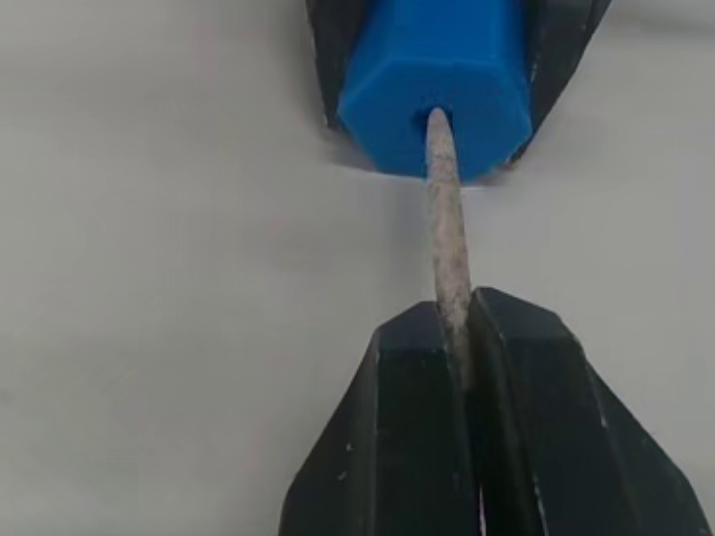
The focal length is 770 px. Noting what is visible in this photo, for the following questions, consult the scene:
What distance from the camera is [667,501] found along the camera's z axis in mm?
63

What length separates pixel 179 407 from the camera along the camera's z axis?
118mm

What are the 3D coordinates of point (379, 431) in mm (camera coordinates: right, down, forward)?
(2, 14, 66)

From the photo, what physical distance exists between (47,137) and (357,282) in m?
0.06

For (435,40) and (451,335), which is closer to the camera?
(451,335)

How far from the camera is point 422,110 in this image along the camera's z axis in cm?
12.7

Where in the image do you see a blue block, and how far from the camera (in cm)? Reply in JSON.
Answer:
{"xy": [435, 59], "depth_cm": 12.0}

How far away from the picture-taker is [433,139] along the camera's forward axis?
0.12 metres

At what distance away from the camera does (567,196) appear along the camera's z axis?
0.479 ft

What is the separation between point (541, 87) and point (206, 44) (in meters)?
0.07

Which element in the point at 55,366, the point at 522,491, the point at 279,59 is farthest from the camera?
the point at 279,59

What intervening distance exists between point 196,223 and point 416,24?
4.9 cm

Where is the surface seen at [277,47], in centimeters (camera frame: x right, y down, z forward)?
(-1.6, -4.4, 15.3)

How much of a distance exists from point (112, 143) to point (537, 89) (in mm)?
75

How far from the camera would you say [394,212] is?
13.7 centimetres

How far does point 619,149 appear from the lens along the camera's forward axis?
0.15 metres

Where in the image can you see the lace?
[443, 223]

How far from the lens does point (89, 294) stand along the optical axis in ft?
0.41
